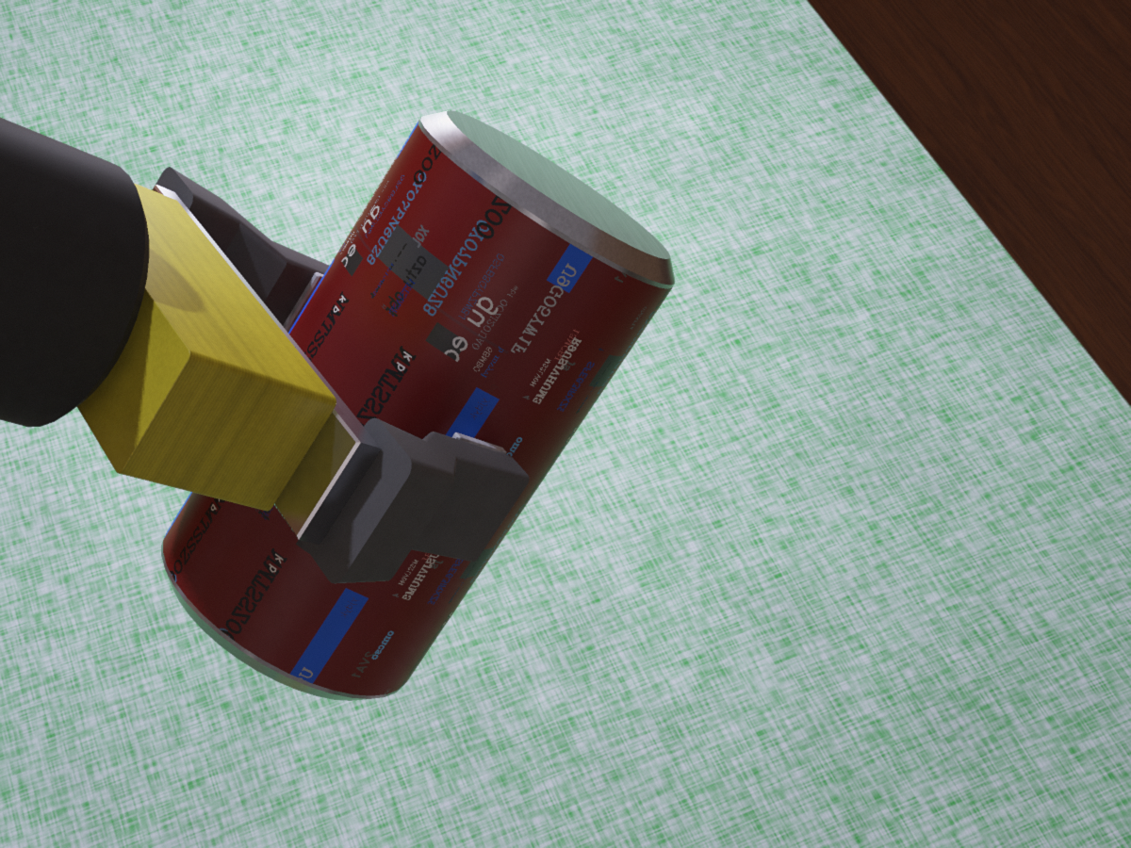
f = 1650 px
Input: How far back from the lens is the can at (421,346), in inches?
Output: 13.3
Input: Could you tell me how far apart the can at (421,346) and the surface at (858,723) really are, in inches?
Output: 16.3
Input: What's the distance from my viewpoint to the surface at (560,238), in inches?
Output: 13.0
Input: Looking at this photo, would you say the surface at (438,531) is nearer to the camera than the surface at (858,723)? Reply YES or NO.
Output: YES
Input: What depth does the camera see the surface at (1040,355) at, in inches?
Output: 32.2
